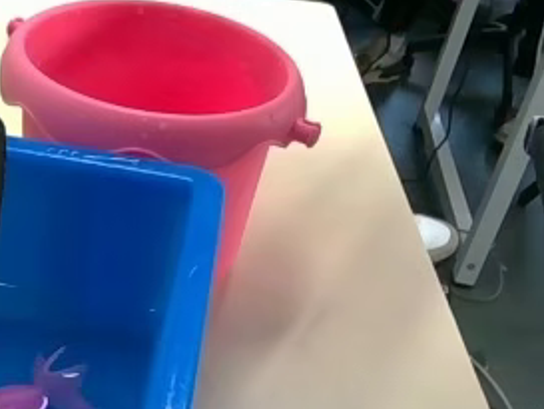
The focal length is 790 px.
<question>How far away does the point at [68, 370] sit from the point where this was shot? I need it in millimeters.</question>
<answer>Somewhere near 248 millimeters.</answer>
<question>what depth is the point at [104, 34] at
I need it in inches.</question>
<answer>Its depth is about 13 inches.</answer>
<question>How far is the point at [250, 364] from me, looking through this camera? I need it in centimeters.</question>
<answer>Roughly 30 centimeters.</answer>
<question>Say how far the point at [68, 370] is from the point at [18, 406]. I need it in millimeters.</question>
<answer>Around 23 millimeters.</answer>
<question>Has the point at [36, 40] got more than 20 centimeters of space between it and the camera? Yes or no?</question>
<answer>Yes.</answer>
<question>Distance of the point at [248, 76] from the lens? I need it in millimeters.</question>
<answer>Maybe 326 millimeters.</answer>
